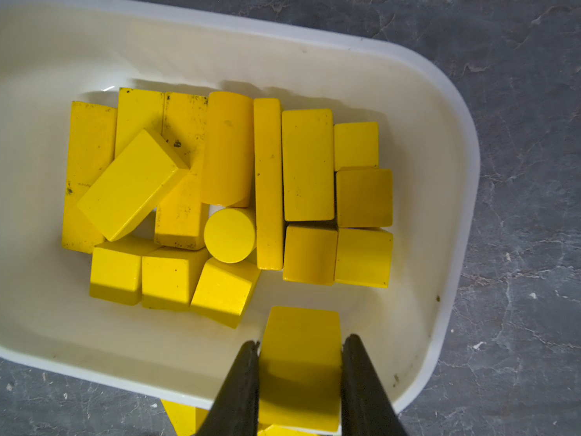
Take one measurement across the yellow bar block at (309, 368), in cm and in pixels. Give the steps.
True size ≈ 2.6 cm
Endpoints: (259, 367), (341, 370)
Size in pixels = √((341 - 259)² + (370 - 367)²) = 82 px
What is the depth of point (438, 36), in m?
0.169
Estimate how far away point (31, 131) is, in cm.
16.3
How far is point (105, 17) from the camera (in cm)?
13.6
